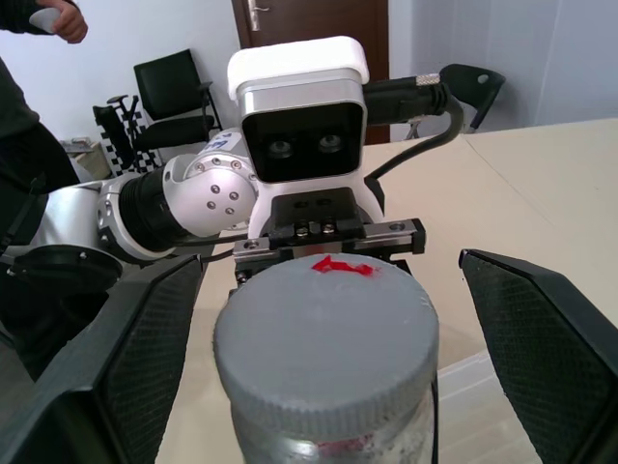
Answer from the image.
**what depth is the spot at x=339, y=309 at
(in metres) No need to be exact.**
About 0.08m.

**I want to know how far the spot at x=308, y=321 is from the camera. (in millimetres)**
About 81mm.

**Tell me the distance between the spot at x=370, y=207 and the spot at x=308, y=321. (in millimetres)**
About 107mm.

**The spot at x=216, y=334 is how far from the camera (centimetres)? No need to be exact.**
About 8cm.

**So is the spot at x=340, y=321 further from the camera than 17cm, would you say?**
Nope.

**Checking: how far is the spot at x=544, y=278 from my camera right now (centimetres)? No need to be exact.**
About 7cm.

